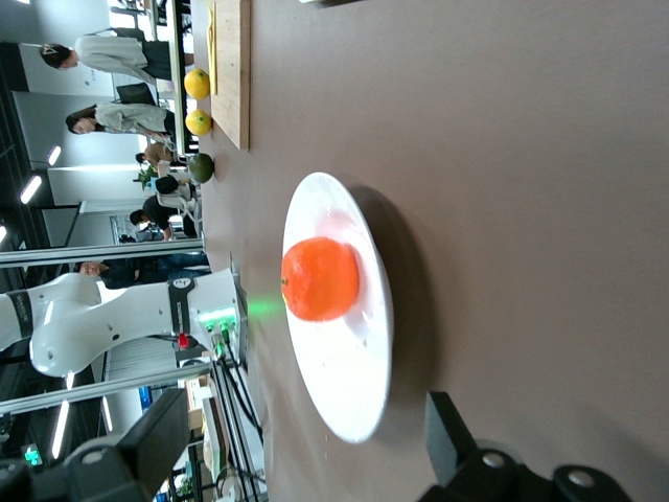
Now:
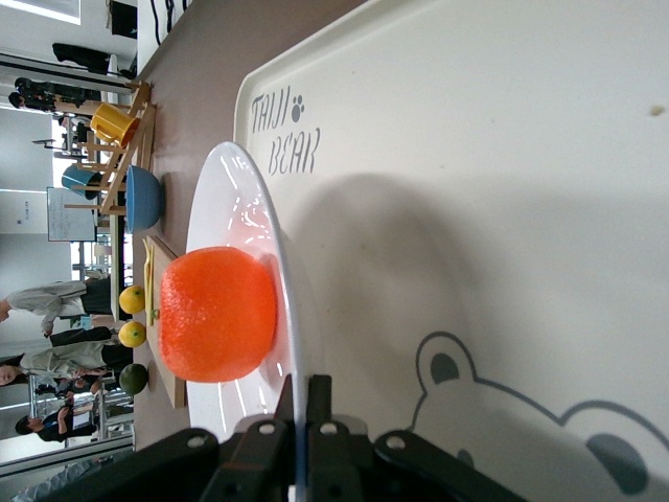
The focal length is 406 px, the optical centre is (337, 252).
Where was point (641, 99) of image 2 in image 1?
out of view
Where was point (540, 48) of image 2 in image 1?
out of view
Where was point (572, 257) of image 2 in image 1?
out of view
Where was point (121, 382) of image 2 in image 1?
[190, 168]
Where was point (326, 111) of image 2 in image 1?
out of view
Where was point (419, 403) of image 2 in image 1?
out of view
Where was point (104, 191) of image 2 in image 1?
out of view
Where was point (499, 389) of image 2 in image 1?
out of view
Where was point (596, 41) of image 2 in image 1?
out of view
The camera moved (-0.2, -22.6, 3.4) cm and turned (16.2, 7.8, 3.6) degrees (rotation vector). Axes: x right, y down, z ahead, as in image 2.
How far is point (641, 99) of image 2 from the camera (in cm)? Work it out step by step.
Match in image 1: out of view, so can't triangulate
Estimated depth ≈ 10.9 cm
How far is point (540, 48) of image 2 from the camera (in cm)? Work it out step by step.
Match in image 1: out of view, so can't triangulate
Estimated depth ≈ 13.4 cm
